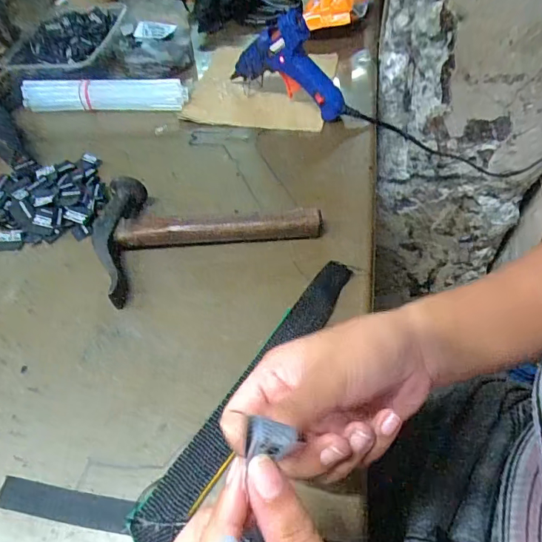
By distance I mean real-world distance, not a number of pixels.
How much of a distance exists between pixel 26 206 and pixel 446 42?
16.95 inches

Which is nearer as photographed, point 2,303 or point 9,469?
point 9,469

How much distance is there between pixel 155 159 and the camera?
1.486 feet

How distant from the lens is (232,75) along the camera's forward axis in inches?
20.36

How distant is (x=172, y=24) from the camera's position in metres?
0.584

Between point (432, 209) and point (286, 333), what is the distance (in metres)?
0.379

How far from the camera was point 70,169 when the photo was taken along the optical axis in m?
0.448

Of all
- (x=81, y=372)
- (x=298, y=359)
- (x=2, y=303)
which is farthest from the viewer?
(x=2, y=303)

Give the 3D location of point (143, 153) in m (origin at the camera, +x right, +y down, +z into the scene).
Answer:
(-0.134, -0.123, 0.461)

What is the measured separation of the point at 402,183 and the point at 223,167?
0.266 m

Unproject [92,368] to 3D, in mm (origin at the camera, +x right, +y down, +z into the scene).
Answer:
(-127, 69, 313)

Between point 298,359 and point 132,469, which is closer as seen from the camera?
point 298,359

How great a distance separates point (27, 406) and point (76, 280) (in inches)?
4.10

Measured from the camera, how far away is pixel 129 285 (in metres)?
0.355

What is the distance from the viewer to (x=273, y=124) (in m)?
0.473

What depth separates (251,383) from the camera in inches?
9.29

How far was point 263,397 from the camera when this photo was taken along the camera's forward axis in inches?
9.02

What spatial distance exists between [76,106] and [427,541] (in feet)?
1.799

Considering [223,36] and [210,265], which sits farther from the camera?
[223,36]

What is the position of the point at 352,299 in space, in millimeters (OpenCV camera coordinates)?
(62, 22, 334)

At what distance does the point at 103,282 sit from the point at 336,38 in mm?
445

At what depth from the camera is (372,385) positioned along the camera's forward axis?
0.697 feet

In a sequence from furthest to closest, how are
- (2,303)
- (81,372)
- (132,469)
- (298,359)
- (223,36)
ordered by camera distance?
(223,36)
(2,303)
(81,372)
(132,469)
(298,359)
